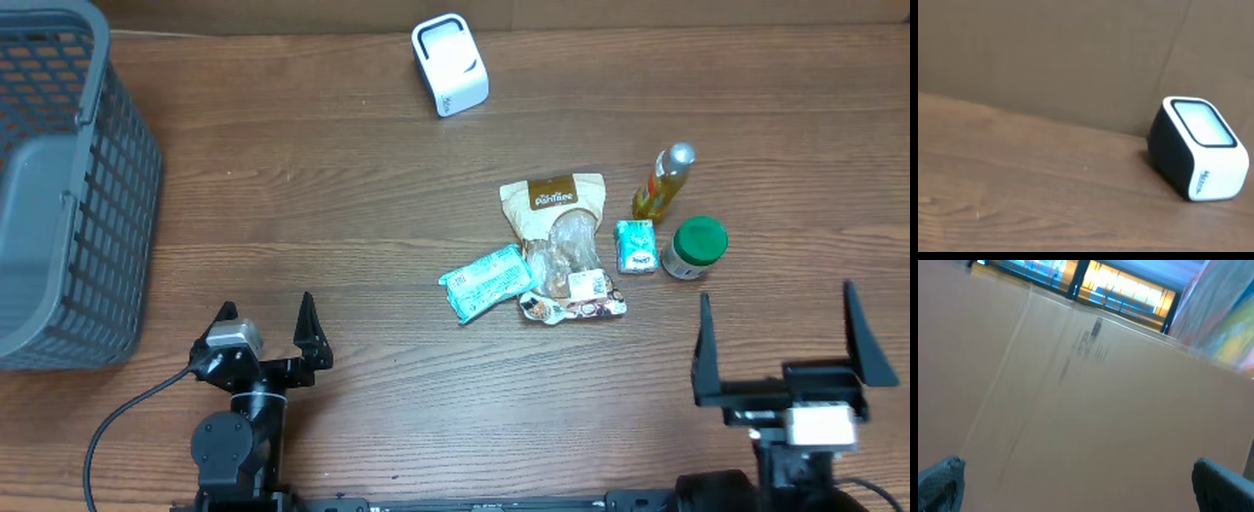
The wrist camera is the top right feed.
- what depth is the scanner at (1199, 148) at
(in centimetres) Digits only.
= 47.8
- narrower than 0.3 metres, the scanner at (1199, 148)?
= yes
